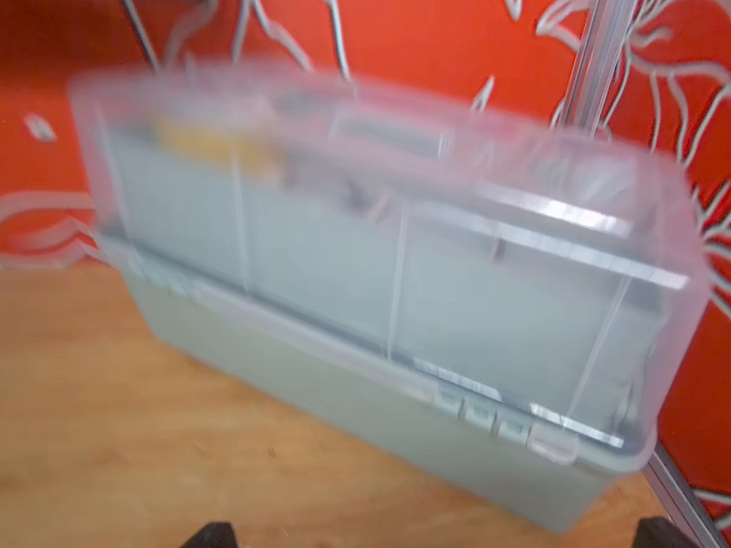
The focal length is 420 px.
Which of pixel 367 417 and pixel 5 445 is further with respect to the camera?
pixel 5 445

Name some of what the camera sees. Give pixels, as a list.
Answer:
- clear-lidded box [367,264]

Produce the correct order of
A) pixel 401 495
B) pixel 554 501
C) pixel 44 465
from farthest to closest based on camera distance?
pixel 44 465 → pixel 401 495 → pixel 554 501

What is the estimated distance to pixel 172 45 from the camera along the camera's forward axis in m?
0.465

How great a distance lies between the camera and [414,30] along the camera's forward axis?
1.540ft

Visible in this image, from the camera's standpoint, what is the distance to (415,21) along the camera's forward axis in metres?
0.465

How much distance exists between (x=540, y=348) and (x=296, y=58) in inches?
15.68

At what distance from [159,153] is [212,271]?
0.263 ft

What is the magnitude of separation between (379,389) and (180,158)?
19.4 cm

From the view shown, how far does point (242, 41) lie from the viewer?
46.7cm

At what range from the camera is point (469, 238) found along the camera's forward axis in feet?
0.682

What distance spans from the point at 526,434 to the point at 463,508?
0.101 meters

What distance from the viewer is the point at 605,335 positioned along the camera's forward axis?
0.623 feet

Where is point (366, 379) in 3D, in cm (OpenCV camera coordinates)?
(0.3, 6.7, 28.5)

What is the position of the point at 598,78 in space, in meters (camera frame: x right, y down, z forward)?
(0.264, -0.205, 0.450)

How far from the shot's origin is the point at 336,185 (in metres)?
0.246

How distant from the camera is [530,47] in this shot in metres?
0.482

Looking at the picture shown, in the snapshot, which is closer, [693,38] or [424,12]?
[693,38]
